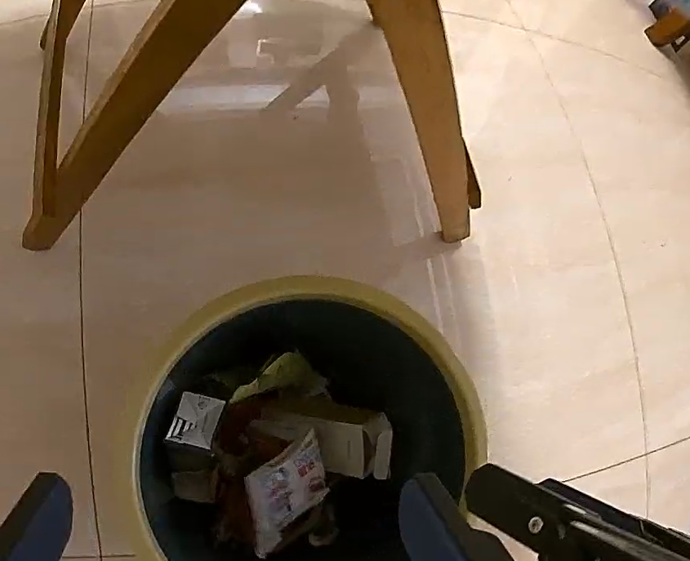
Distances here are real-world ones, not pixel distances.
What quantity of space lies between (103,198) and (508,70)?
66.8 centimetres

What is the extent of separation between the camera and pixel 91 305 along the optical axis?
19.42 inches

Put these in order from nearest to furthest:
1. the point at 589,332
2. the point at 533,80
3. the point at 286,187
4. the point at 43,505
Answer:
1. the point at 43,505
2. the point at 286,187
3. the point at 589,332
4. the point at 533,80

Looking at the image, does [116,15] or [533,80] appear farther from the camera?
[533,80]

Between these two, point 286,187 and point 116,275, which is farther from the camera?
point 286,187

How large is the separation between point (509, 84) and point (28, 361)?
2.643ft

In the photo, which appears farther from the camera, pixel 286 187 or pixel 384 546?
pixel 286 187

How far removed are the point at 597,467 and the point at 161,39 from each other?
0.703 meters

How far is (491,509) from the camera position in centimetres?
14.3

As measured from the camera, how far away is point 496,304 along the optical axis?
62.6 centimetres

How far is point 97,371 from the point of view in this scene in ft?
1.562

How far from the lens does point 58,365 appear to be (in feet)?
1.526

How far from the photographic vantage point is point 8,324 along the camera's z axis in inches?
18.11

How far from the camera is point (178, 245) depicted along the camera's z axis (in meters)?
0.538

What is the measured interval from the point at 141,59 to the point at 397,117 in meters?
0.466

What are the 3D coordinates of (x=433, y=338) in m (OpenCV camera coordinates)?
(0.058, 0.036, 0.321)

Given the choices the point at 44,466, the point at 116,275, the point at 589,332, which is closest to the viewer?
the point at 44,466

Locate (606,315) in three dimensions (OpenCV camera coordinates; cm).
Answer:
(39.7, 3.8, 68.4)

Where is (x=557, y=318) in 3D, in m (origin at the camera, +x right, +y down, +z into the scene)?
(0.296, 0.043, 0.651)

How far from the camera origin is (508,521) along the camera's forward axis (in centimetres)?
13.5

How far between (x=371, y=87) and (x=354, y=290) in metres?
0.455

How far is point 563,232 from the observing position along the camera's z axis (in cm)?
70.0

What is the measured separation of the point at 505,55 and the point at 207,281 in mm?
647
